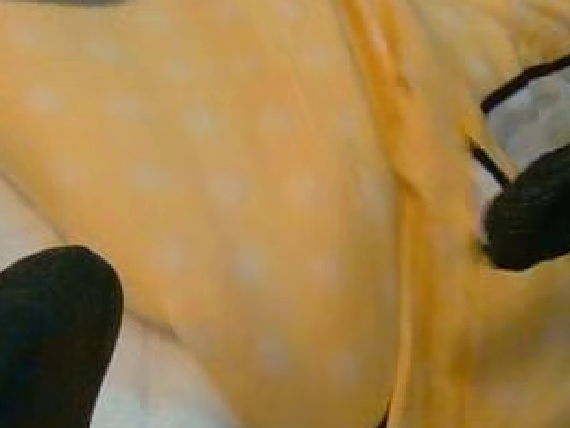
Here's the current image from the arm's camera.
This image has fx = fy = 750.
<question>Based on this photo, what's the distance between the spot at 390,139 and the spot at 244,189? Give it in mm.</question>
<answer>about 56 millimetres</answer>
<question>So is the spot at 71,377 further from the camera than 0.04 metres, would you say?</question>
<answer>yes</answer>
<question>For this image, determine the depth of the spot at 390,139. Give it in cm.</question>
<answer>about 26.7 centimetres</answer>
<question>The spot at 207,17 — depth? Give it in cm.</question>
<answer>about 28.8 centimetres</answer>
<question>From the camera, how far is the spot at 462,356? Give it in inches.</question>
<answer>about 9.8 inches</answer>
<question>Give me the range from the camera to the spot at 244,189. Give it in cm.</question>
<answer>about 25.2 centimetres</answer>
